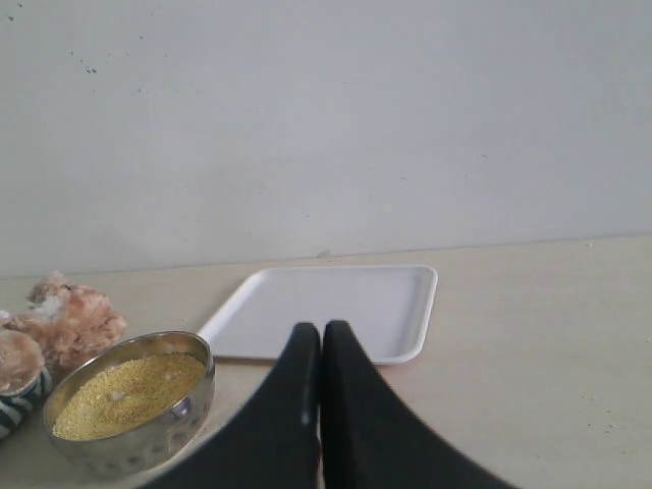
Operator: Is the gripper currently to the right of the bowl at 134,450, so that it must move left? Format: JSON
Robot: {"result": true}
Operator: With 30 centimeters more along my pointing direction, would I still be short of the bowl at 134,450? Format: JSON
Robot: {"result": false}
